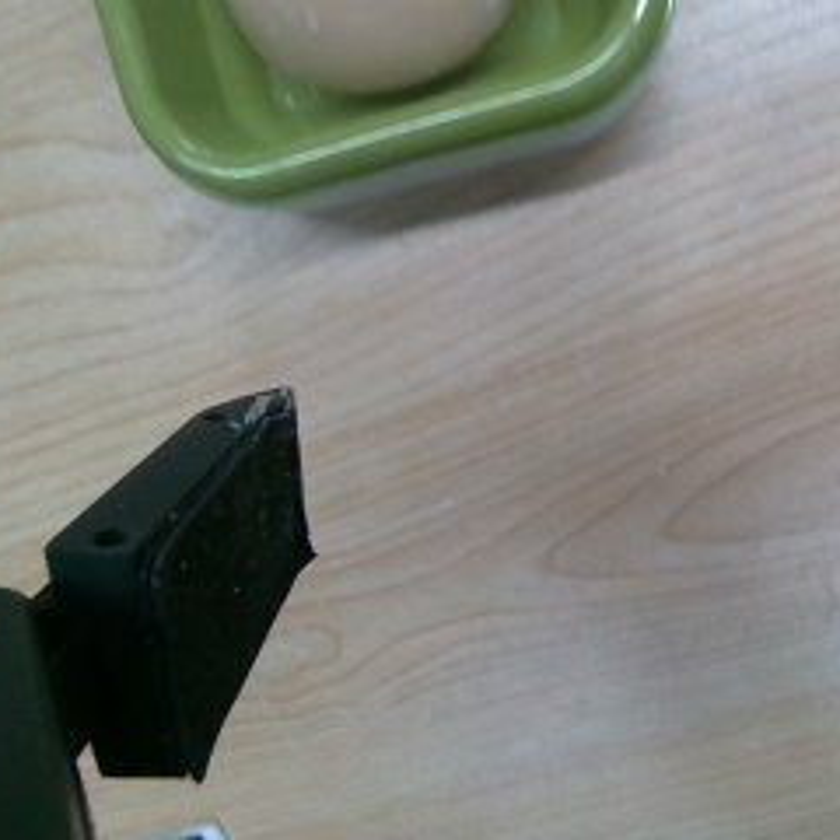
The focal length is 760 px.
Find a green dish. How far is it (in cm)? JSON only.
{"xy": [162, 82], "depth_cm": 12.5}
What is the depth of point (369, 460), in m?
0.171
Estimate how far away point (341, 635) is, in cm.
18.0
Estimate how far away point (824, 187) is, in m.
0.151
